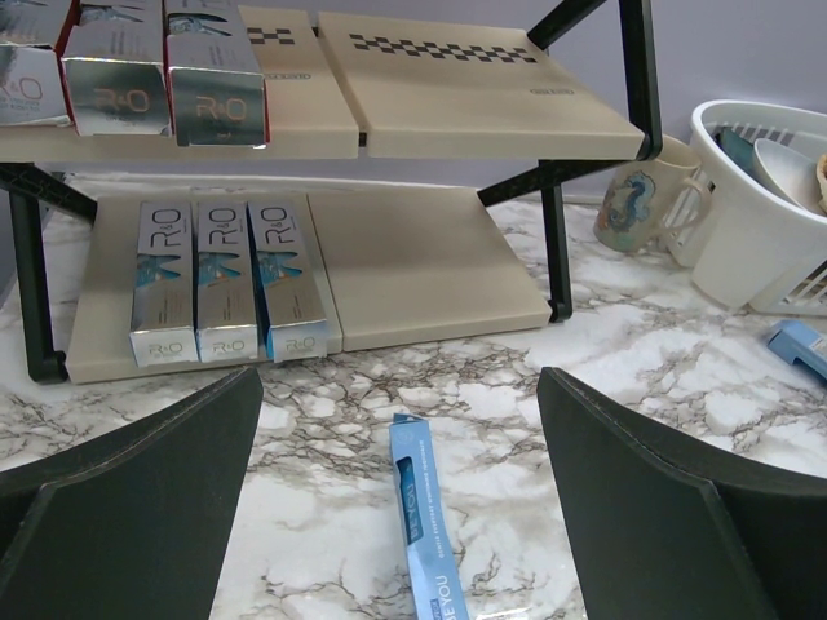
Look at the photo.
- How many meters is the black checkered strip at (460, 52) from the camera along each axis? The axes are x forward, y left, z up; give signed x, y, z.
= (0.490, -0.043, 0.257)
